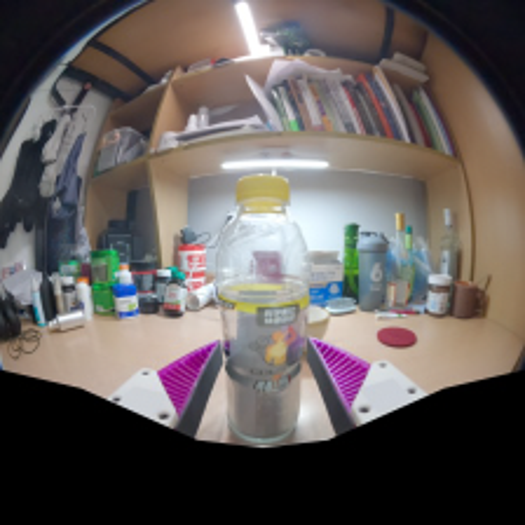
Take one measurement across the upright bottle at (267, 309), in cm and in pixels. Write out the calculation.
Actual size ≈ 5.8 cm
Endpoints: (221, 309), (305, 309)
Size in the image = 305 − 221 = 84 px
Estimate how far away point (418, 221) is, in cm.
72.8
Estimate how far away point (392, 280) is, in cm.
50.0
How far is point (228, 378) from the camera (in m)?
0.145
